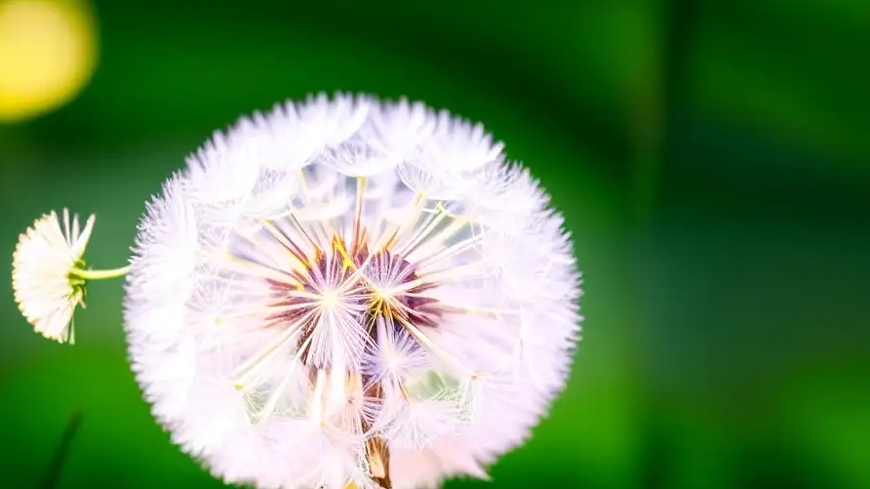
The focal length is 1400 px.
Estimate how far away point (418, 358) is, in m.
0.131
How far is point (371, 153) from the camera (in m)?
0.136
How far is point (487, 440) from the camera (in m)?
0.137
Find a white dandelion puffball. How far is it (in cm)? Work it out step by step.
Location: (348, 300)
Edge pixels: (125, 311), (576, 287)
Span in the image = √((576 - 125)² + (311 - 287)²) = 452 px
Actual span ≈ 4.3 cm
Depth = focal length · actual span / span in the image = 1400 · 4.3 / 452 = 13.3 cm
